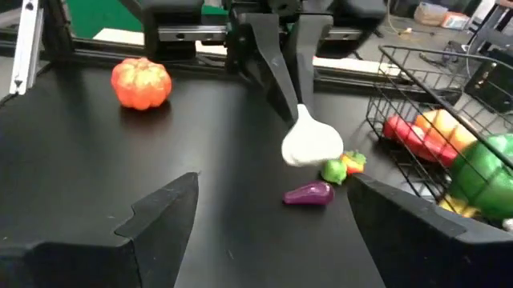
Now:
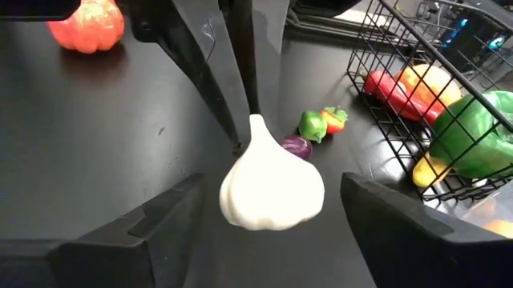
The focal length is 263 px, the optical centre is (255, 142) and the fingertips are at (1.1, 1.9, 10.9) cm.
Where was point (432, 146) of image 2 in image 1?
[450, 187]
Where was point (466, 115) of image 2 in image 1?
[475, 157]
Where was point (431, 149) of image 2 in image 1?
[449, 189]
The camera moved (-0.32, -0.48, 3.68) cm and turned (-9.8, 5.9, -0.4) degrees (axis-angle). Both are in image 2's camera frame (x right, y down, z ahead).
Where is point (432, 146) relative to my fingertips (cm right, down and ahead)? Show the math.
Match in image 1: (450, 187)
Lens distortion: small
Without the rotation = (450, 187) rotated by (9.8, -5.9, 0.4) degrees = (408, 141)
Disparity in x = 408 - 432 = -24 px
Pixels from centre = 408 - 255 = 153 px
Depth = (focal length * move right - pixels from centre * move ahead) / disparity = (263 * (-0.32) - 153 * 3.68) / (-24) = (-84.16 - 563.04) / (-24) = -647.2 / (-24) = 27.0 cm
Right of the camera: about 18.4 cm
Down from the camera: about 0.5 cm
Offset = (right, down, depth) - fingertips = (18.4, 0.5, 27.0) - (1.1, 1.9, 10.9) = (17.3, -1.4, 16.1) cm
Would closing now pinch that exact spot? no
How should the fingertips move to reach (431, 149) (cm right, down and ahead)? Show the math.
Match in image 1: (449, 189)
Lens distortion: small
Without the rotation = (449, 189) rotated by (9.8, -5.9, 0.4) degrees = (407, 143)
Disparity in x = 407 - 431 = -24 px
Pixels from centre = 407 - 255 = 152 px
Depth = (focal length * move right - pixels from centre * move ahead) / disparity = (263 * (-0.32) - 152 * 3.68) / (-24) = (-84.16 - 559.36) / (-24) = -643.52 / (-24) = 26.8 cm
Right of the camera: about 18.2 cm
Down from the camera: about 0.7 cm
Offset = (right, down, depth) - fingertips = (18.2, 0.7, 26.8) - (1.1, 1.9, 10.9) = (17.1, -1.2, 15.9) cm
Would closing now pinch that exact spot? no
